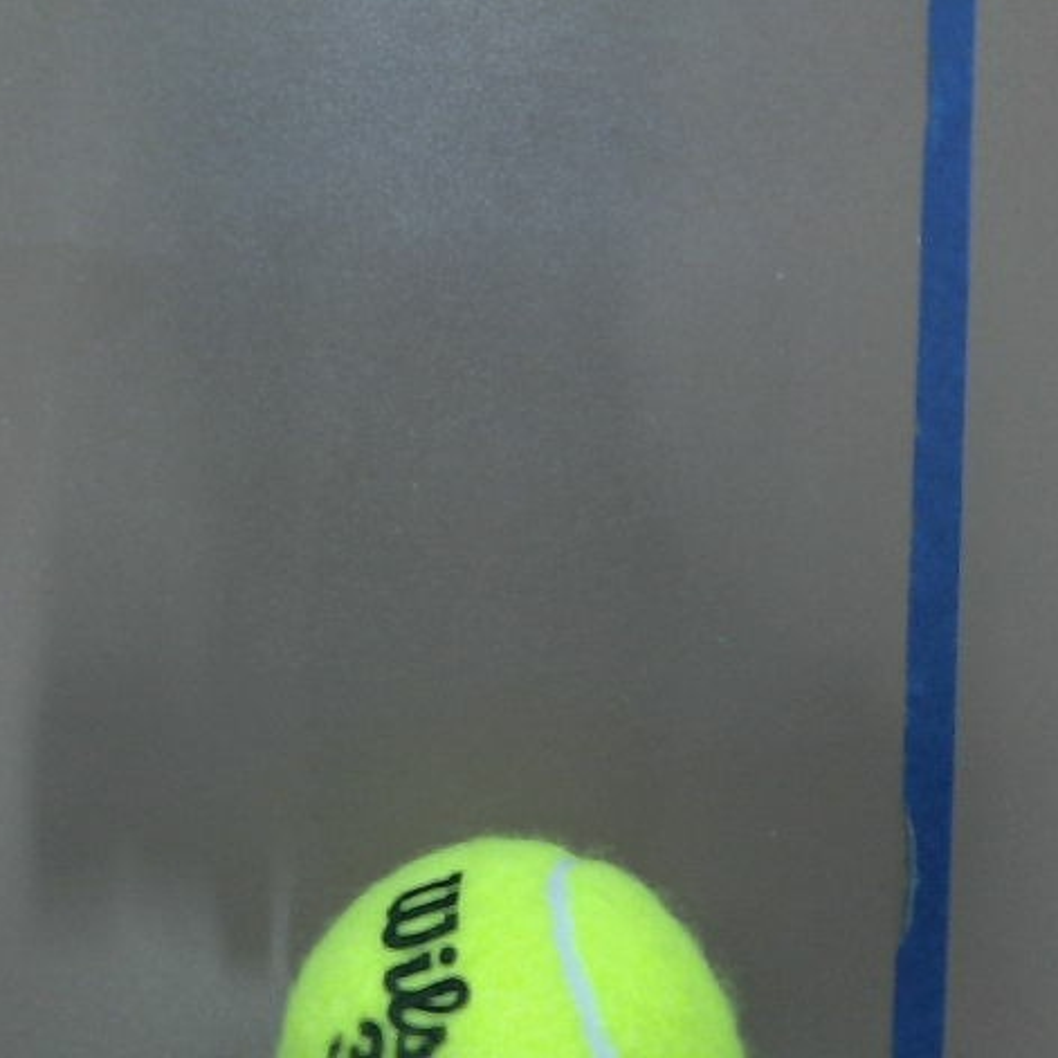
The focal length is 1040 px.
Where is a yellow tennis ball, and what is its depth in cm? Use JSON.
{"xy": [513, 958], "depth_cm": 13.3}
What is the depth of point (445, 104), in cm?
20.2
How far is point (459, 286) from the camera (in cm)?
19.9
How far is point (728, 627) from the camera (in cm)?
19.8
